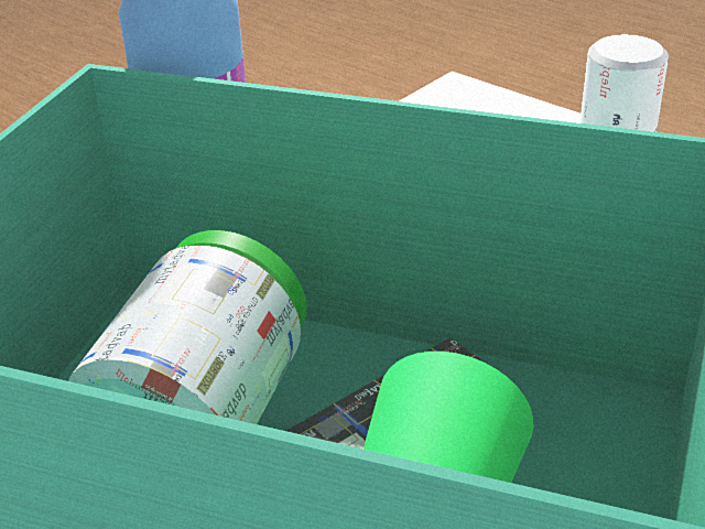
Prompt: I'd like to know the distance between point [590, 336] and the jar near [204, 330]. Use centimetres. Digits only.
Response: 25.0

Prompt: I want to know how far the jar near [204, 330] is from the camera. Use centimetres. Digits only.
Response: 47.1

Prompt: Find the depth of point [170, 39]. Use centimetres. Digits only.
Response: 61.5

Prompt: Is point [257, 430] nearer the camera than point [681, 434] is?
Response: yes

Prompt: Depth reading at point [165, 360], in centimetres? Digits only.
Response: 45.2

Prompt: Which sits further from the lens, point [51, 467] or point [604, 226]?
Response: point [604, 226]

